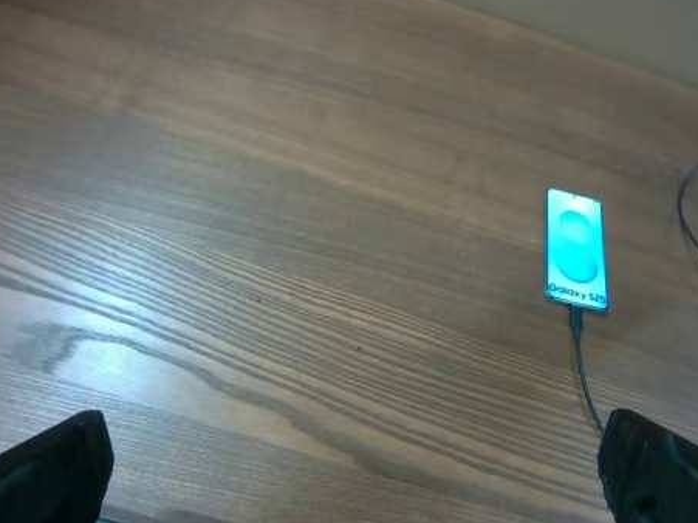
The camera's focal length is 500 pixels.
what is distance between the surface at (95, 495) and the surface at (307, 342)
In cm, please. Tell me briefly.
Estimated: 37.1 cm.

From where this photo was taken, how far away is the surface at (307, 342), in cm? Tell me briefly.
It's 46.1 cm away.

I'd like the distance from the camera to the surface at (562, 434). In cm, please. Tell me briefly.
Depth: 46.0 cm.

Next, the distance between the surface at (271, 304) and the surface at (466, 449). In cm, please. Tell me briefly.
~21.9 cm

